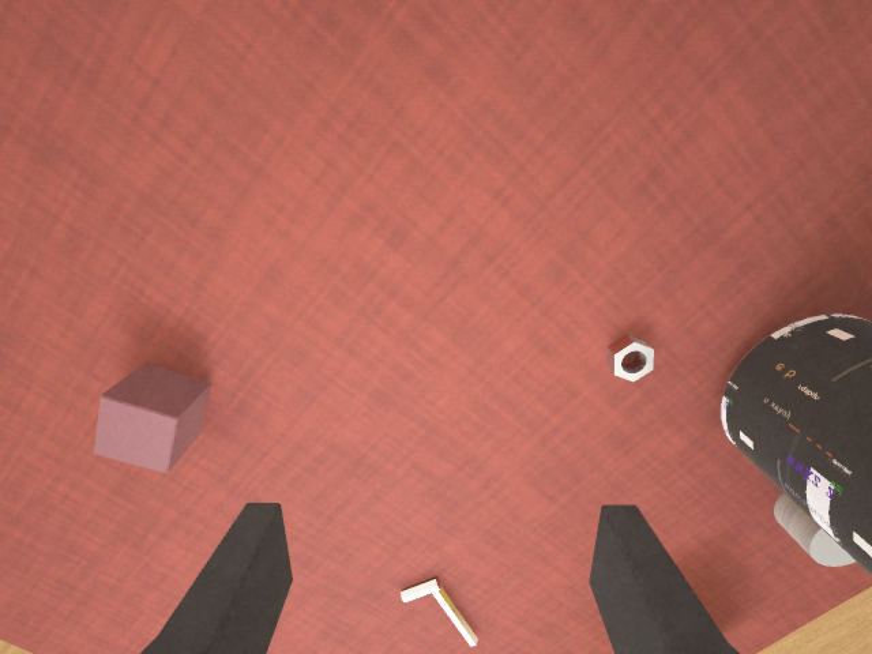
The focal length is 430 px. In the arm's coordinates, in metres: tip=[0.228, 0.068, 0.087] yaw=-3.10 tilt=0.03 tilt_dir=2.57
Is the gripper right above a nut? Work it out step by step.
Nut: at (636, 364)
Going straight down, the gripper lands at: (434, 352)
Gap right in the picture ≈ 0.086 m
Gap up in the picture ≈ -0.005 m
Picture right, in the arm's axes = (cos(yaw), sin(yaw)) = (cos(-3.10), sin(-3.10)) = (-0.999, -0.042)
Picture up, in the arm's axes = (-sin(yaw), cos(yaw)) = (0.042, -0.999)
Move = gap right × picture right + gap up × picture up = 0.086 × (-0.999, -0.042) + (-0.005) × (0.042, -0.999) = (-0.086, 0.001) m
New position = tip + move = (0.228, 0.068) + (-0.086, 0.001) = (0.142, 0.069) m
Length of the move = √((-0.086)² + 0.001²) = 0.086 m
Lined up (within 0.02 m)? 0.086 ≥ 0.02, so no
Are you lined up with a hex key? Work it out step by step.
Hex key: at (443, 601)
Going straight down, the gripper lands at: (434, 352)
Gap right in the picture ≈ 0.004 m
Gap up in the picture ≈ -0.145 m
Picture right, in the arm's axes = (cos(yaw), sin(yaw)) = (cos(-3.10), sin(-3.10)) = (-0.999, -0.042)
Picture up, in the arm's axes = (-sin(yaw), cos(yaw)) = (0.042, -0.999)
Move = gap right × picture right + gap up × picture up = 0.004 × (-0.999, -0.042) + (-0.145) × (0.042, -0.999) = (-0.010, 0.145) m
New position = tip + move = (0.228, 0.068) + (-0.010, 0.145) = (0.218, 0.213) m
Length of the move = √((-0.010)² + 0.145²) = 0.145 m
Lined up (within 0.02 m)? 0.145 ≥ 0.02, so no
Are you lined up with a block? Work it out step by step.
Block: at (151, 417)
Going straight down, the gripper lands at: (434, 352)
Gap right in the picture ≈ -0.107 m
Gap up in the picture ≈ -0.014 m
Picture right, in the arm's axes = (cos(yaw), sin(yaw)) = (cos(-3.10), sin(-3.10)) = (-0.999, -0.042)
Picture up, in the arm's axes = (-sin(yaw), cos(yaw)) = (0.042, -0.999)
Move = gap right × picture right + gap up × picture up = -0.107 × (-0.999, -0.042) + (-0.014) × (0.042, -0.999) = (0.106, 0.018) m
New position = tip + move = (0.228, 0.068) + (0.106, 0.018) = (0.334, 0.086) m
Length of the move = √(0.106² + 0.018²) = 0.108 m
Lined up (within 0.02 m)? 0.108 ≥ 0.02, so no
